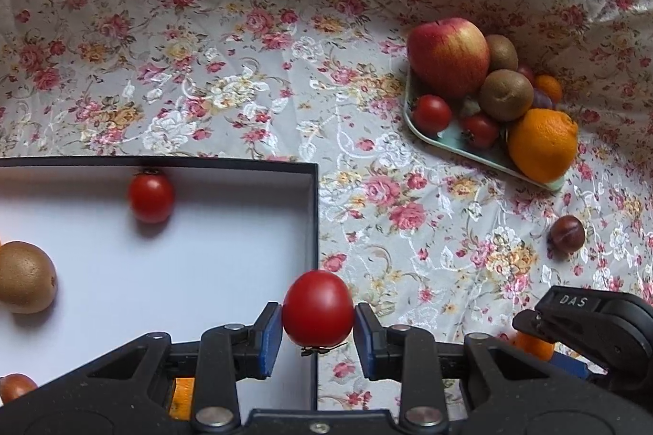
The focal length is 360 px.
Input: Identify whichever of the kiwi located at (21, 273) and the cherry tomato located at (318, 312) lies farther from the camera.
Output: kiwi
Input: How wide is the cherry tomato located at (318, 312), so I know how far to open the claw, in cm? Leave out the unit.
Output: 2.9
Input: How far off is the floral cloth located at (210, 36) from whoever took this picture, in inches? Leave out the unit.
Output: 11.7
